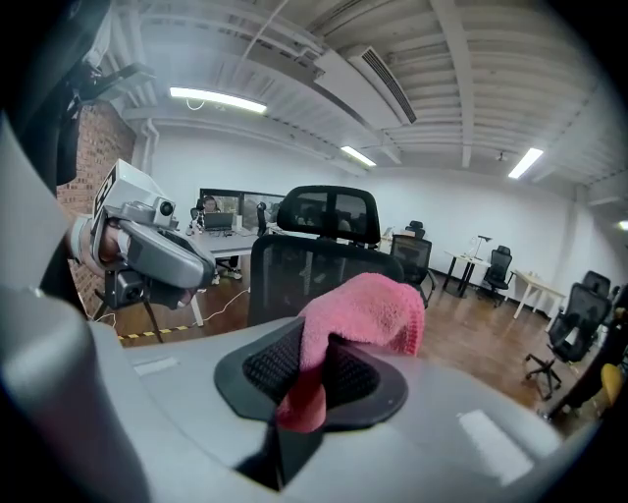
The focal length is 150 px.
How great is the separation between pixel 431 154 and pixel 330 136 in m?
2.58

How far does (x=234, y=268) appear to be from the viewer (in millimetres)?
2159

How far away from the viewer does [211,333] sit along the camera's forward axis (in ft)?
3.49

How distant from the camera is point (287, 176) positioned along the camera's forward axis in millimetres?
3416

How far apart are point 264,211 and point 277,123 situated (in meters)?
1.88

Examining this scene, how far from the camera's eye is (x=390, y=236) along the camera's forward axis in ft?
9.62

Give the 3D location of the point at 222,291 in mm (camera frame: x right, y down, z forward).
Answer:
(-1186, 552, 1698)

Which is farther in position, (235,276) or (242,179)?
(242,179)

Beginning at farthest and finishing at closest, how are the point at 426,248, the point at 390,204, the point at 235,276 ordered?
the point at 390,204, the point at 235,276, the point at 426,248

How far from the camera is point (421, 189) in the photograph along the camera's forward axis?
3197 millimetres

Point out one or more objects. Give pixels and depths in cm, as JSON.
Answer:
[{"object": "cloth", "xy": [366, 311], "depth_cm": 9.4}, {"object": "backrest", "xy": [311, 275], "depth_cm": 45.8}]

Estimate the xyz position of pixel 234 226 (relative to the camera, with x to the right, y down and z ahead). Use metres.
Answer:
(-1.085, -0.299, 1.855)

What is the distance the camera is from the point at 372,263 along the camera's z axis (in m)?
0.40

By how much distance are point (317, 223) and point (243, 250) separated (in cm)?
96.4

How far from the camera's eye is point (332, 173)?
14.186 feet

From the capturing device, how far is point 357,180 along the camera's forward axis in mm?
4628

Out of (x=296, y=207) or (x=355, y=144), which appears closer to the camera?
(x=296, y=207)

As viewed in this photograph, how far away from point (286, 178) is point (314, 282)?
3.56m
